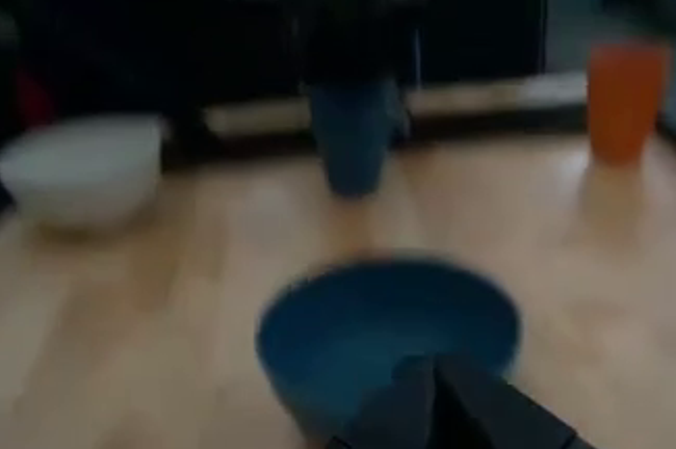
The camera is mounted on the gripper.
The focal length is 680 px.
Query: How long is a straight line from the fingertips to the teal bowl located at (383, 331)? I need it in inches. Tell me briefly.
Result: Around 13.0 inches, I'd say.
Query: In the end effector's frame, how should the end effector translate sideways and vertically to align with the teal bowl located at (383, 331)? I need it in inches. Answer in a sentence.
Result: It's 0.1 inches right and 5.4 inches down in the gripper's frame.
